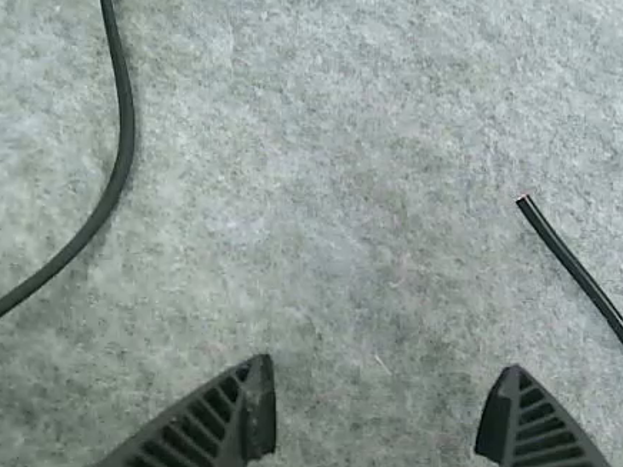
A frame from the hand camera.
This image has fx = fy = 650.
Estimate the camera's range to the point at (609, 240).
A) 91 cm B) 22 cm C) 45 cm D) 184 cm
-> B)
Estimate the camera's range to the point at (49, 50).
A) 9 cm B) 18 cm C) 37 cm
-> B)
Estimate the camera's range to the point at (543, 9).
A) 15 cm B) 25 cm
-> B)
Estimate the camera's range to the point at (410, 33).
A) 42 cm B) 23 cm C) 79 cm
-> B)
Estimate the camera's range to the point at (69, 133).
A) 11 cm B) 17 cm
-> B)
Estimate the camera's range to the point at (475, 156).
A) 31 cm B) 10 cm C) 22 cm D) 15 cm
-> C)
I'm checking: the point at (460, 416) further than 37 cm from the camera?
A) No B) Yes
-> A)
